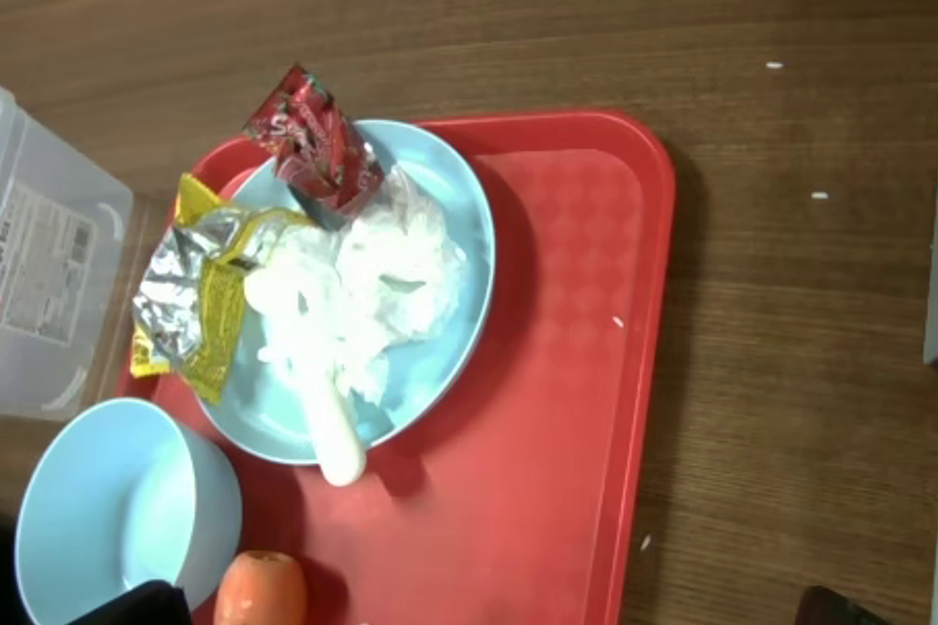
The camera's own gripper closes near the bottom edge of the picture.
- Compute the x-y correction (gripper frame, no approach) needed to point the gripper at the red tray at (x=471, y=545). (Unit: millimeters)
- 7 millimeters left; 122 millimeters down
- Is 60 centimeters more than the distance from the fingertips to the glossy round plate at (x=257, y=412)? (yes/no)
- yes
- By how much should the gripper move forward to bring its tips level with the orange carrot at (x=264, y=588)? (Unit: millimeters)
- approx. 151 millimeters
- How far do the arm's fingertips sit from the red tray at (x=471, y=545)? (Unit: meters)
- approx. 0.21 meters
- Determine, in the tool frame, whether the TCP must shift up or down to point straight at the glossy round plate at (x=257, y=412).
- down
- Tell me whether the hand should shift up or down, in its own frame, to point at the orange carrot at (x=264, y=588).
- down
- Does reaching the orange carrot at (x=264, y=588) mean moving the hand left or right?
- left
